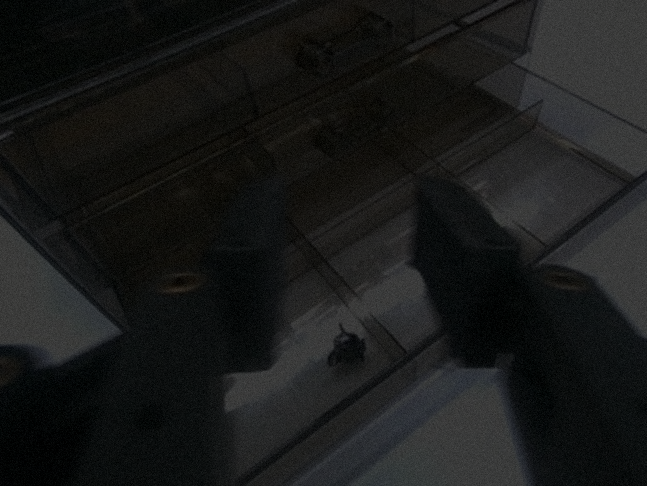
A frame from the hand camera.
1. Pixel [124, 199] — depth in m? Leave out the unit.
0.145
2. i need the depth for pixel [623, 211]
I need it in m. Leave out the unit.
0.191
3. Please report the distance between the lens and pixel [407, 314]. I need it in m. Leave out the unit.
0.178
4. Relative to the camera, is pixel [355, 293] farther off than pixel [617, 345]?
Yes.
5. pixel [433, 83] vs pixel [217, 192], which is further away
pixel [433, 83]
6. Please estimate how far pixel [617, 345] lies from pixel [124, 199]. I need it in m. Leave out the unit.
0.139
